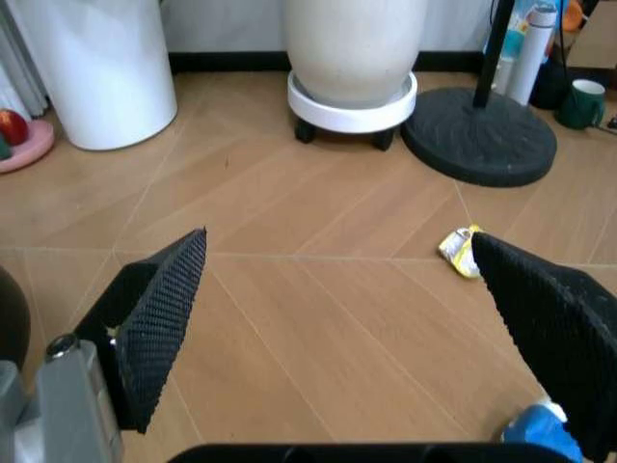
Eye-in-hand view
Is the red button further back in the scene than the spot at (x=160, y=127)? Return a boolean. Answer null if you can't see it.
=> null
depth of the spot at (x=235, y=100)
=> 1.12 metres
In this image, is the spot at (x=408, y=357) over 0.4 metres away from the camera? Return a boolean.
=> True
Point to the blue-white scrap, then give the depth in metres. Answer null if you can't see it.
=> (x=545, y=430), 0.38 metres
